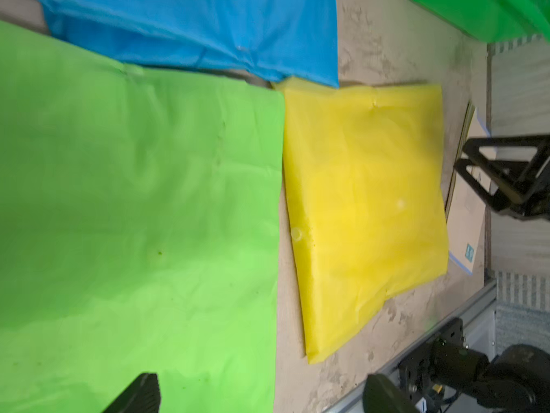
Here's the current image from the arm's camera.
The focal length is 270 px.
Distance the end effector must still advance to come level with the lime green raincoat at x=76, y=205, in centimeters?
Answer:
The lime green raincoat at x=76, y=205: 7.2 cm.
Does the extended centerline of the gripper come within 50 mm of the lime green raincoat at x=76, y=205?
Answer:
no
